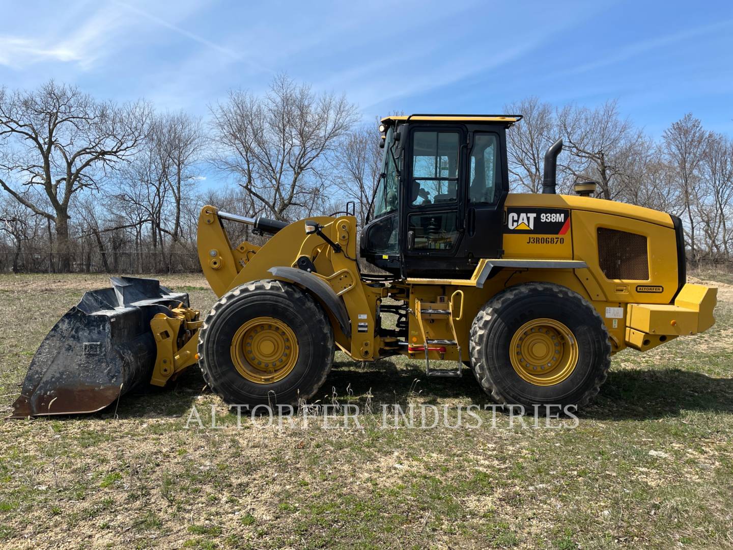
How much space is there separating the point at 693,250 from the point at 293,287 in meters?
32.5

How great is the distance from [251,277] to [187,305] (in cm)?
216

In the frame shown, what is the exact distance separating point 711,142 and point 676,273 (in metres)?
36.7

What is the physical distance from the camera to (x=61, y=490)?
3279 mm

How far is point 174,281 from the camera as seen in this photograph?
23.2 metres

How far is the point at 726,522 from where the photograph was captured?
3002mm

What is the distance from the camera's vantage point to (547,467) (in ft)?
12.3

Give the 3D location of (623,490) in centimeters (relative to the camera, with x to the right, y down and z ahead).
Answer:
(182, 152, 339)

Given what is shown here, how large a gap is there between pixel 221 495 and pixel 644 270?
15.6 ft

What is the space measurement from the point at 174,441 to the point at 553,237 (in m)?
4.22

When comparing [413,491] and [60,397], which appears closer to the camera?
[413,491]

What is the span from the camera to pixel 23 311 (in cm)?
1104

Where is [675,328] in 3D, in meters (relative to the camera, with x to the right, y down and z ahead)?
(3.14, 0.55, 4.88)

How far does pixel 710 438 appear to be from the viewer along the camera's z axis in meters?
4.35

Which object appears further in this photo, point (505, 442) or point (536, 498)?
point (505, 442)

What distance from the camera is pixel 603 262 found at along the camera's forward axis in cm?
525

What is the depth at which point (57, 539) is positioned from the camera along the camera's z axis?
2.76m

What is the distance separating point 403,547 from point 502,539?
1.95 feet

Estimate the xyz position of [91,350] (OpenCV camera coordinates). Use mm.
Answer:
(-2596, 715, 4535)

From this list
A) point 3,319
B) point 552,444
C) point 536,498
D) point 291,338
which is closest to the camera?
point 536,498

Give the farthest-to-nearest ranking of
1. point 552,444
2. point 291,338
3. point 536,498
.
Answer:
point 291,338
point 552,444
point 536,498

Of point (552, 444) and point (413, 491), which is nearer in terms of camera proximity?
point (413, 491)

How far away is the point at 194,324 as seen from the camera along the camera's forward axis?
5.64m
